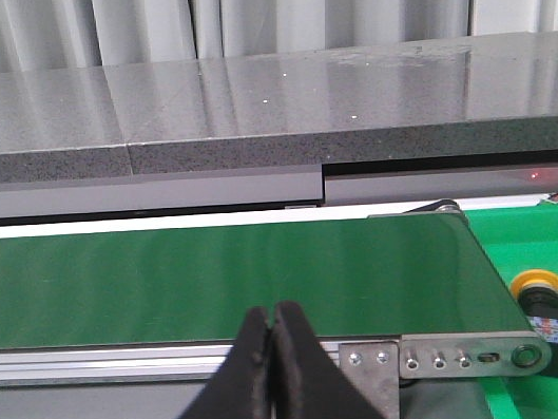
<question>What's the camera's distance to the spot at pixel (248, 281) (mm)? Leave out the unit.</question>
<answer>354</answer>
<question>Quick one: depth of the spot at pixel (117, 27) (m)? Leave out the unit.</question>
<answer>1.194</answer>
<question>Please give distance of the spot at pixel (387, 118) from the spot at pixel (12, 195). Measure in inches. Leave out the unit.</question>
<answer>18.0</answer>
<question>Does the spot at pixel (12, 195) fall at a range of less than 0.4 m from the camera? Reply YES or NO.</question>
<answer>NO</answer>
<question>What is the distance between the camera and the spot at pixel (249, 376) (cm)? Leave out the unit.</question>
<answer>8.4</answer>
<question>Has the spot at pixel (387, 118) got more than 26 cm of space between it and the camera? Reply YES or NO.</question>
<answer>YES</answer>
